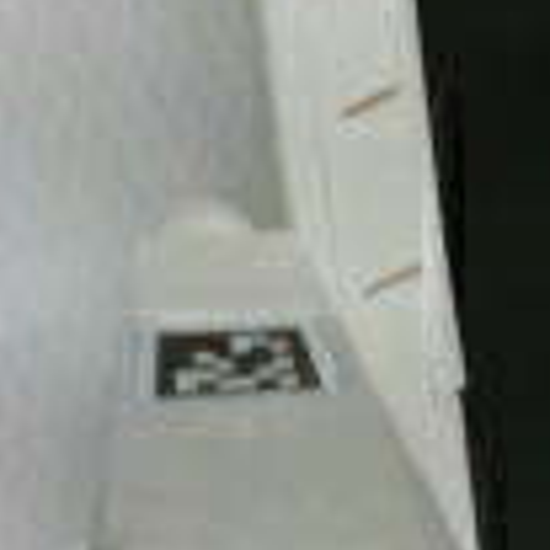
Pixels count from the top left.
- estimated depth of the spot at pixel [344, 72]: 6.5 inches
- the spot at pixel [72, 504] depth value: 7.5 inches
- sensor-to-spot at pixel [387, 8] distance: 6.5 inches
- sensor-to-spot at pixel [488, 24] distance: 7.6 inches
